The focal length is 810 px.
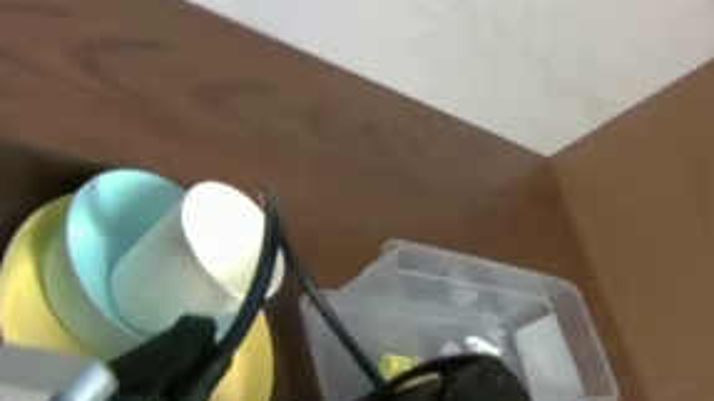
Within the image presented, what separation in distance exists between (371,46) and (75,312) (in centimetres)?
48.6

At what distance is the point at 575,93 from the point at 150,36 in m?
0.618

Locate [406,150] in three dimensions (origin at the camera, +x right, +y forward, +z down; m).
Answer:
(0.059, 0.917, -0.056)

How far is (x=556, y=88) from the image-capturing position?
1.065m

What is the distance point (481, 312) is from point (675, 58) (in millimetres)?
531

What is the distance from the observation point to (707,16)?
1.010 m

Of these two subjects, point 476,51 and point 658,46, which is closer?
point 476,51

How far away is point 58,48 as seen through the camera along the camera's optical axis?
23.93 inches

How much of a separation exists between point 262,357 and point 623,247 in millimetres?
724

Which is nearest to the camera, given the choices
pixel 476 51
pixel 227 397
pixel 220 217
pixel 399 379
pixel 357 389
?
pixel 399 379

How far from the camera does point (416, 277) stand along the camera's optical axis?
668mm

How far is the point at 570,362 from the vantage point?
796mm

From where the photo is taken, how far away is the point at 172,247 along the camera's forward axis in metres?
0.475

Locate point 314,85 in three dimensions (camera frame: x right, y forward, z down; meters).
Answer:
(-0.039, 0.838, -0.116)

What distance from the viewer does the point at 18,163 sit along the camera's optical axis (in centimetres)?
53.2

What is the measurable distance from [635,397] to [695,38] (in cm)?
49.6

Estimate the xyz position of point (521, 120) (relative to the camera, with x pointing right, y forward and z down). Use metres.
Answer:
(0.232, 1.113, -0.112)

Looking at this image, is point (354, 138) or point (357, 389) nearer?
point (357, 389)

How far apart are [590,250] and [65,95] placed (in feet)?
2.650

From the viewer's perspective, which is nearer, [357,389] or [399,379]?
[399,379]

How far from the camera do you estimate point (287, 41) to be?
32.70 inches

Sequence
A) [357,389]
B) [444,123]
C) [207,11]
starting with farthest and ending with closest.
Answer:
[444,123], [207,11], [357,389]

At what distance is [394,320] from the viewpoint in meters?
0.726
